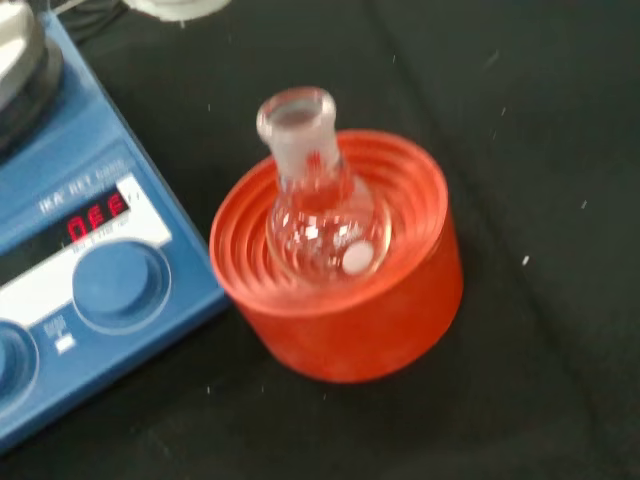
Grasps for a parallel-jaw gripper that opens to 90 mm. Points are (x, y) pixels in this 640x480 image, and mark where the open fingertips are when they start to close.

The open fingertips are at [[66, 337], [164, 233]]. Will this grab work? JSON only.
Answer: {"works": true}

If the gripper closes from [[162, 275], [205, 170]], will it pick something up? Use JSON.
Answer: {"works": false, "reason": "finger_hits_object"}

